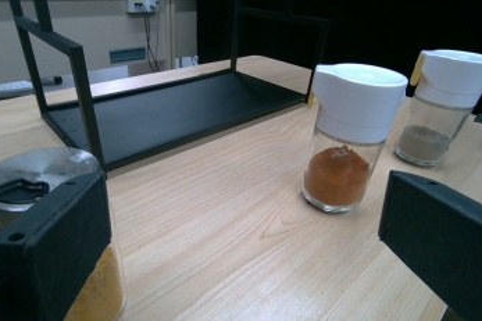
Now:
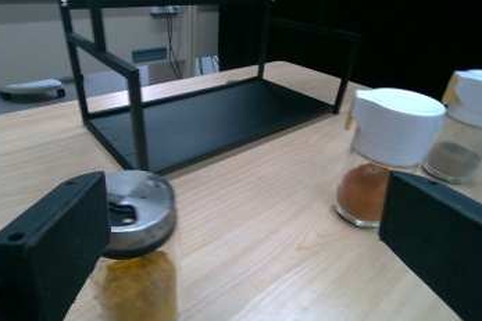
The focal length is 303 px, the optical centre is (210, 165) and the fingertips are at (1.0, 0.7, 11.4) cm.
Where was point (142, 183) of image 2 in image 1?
[65, 159]
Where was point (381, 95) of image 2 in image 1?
[342, 69]
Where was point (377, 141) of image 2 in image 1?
[339, 117]
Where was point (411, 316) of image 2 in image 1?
[378, 302]
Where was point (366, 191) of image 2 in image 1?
[332, 173]
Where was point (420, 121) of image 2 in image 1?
[381, 93]
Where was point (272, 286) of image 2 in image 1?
[230, 277]
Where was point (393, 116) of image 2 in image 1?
[354, 88]
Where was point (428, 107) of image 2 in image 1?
[391, 79]
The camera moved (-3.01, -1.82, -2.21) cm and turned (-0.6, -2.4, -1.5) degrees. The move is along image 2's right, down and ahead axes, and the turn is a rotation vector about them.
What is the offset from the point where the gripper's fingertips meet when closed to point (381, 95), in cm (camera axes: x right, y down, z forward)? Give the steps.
Same point in image 1: (342, 69)
Lens distortion: small
With the camera's turn undone = (342, 69) rotated by (0.6, 2.4, 1.5) degrees = (360, 67)
Disparity in y = 67 - 95 = -28 px
Pixels from centre = 67 - 165 = -98 px
Depth = (focal length * move down - pixels from centre * move ahead) / disparity = (303 * (-1.82) - (-98) * (-2.21)) / (-28) = (-551.46 - 216.58) / (-28) = -768.04 / (-28) = 27.4 cm
Right of the camera ~ 15.6 cm
Down from the camera ~ -6.5 cm
Offset = (right, down, depth) - fingertips = (15.6, -6.5, 27.4) - (1.0, 0.7, 11.4) = (14.6, -7.2, 16.0) cm
Is that point where the fingertips would close? no
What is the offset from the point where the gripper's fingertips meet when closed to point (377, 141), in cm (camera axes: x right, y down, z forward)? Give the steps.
Same point in image 1: (339, 117)
Lens distortion: small
With the camera's turn undone = (339, 117) rotated by (0.6, 2.4, 1.5) degrees = (356, 116)
Disparity in y = 116 - 141 = -25 px
Pixels from centre = 116 - 165 = -49 px
Depth = (focal length * move down - pixels from centre * move ahead) / disparity = (303 * (-1.82) - (-49) * (-2.21)) / (-25) = (-551.46 - 108.29) / (-25) = -659.75 / (-25) = 26.4 cm
Right of the camera = (x - centre x) * depth / focal length = (377 - 210) * 26.4 / 303 = 14.6 cm
Down from the camera = (y - centre y) * depth / focal length = (141 - 165) * 26.4 / 303 = -2.1 cm
Offset = (right, down, depth) - fingertips = (14.6, -2.1, 26.4) - (1.0, 0.7, 11.4) = (13.6, -2.8, 15.0) cm
Is that point where the fingertips would close? no
